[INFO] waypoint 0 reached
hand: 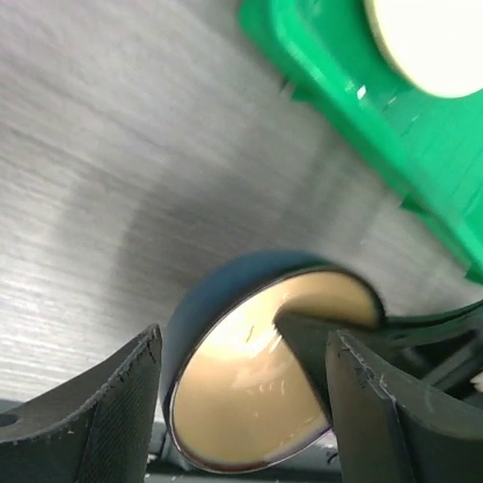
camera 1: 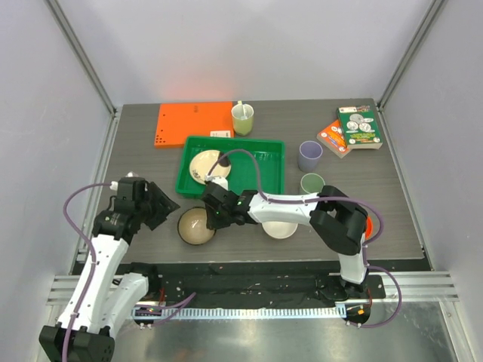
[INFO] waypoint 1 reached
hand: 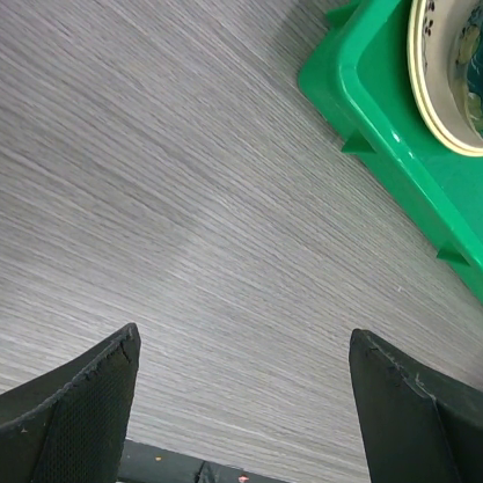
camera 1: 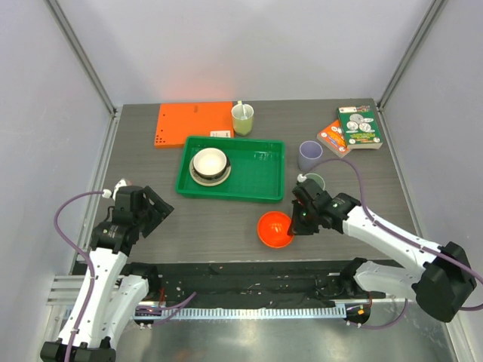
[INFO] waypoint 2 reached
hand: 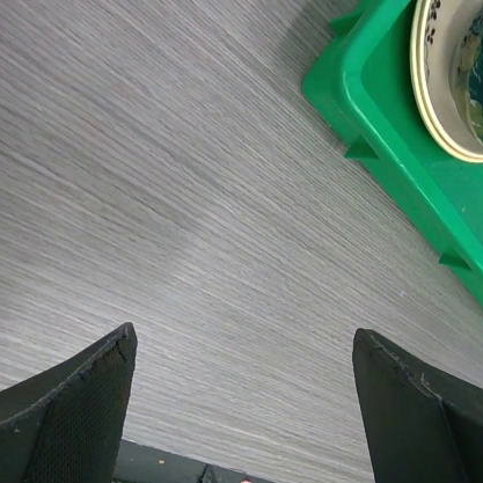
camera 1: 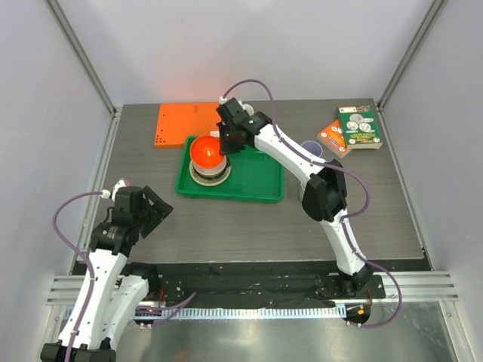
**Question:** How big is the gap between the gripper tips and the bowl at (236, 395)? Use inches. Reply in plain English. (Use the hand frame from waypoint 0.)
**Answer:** Distance is 4.2 inches.

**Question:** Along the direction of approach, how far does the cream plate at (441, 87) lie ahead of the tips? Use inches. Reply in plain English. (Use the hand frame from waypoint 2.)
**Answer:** 7.4 inches.

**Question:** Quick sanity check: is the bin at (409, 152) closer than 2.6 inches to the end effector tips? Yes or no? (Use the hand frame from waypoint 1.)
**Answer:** no

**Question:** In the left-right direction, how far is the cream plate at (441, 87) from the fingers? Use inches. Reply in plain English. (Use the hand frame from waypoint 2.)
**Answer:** It comes to 4.6 inches right.

